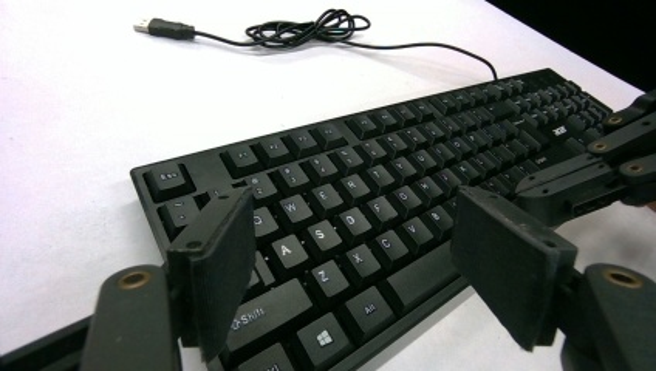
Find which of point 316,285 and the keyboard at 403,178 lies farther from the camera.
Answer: the keyboard at 403,178
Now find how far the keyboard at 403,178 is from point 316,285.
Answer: 84mm
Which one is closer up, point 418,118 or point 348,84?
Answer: point 418,118
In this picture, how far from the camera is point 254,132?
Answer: 221mm
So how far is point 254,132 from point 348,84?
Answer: 107mm
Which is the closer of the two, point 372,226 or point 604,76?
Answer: point 372,226
